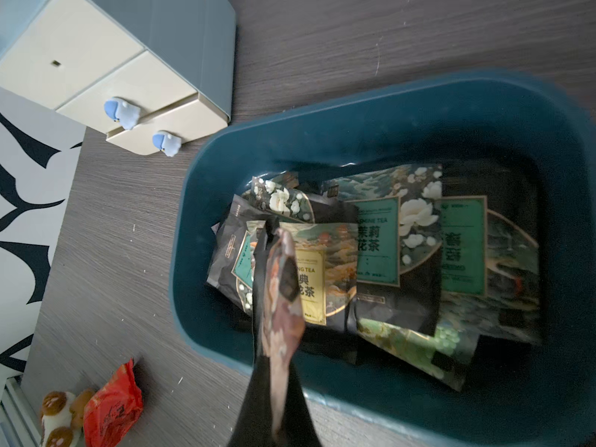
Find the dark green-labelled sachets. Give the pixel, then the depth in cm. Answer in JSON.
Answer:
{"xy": [379, 240], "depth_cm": 15.8}

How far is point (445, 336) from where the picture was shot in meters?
0.147

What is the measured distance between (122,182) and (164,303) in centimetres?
21.3

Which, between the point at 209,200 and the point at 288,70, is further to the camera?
the point at 288,70

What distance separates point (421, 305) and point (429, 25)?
0.208 meters

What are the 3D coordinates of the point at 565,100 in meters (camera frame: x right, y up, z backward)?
(0.110, 0.047, -0.112)

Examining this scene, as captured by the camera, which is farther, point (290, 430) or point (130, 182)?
point (130, 182)

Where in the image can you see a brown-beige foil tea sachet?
(284, 310)

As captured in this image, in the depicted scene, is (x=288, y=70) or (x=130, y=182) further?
(x=130, y=182)

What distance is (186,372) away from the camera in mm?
262

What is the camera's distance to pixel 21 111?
423 mm

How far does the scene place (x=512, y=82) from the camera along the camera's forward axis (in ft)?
0.397

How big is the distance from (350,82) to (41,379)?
64.1cm

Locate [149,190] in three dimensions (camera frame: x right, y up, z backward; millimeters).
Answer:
(-214, 44, -344)

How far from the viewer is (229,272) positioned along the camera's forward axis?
20.4cm

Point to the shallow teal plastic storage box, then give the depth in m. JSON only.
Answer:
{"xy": [185, 271], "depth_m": 0.211}

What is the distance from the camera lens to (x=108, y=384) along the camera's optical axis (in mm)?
281

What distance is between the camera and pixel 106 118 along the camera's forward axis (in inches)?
10.88

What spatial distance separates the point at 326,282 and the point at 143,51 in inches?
8.66

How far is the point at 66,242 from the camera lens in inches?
17.39
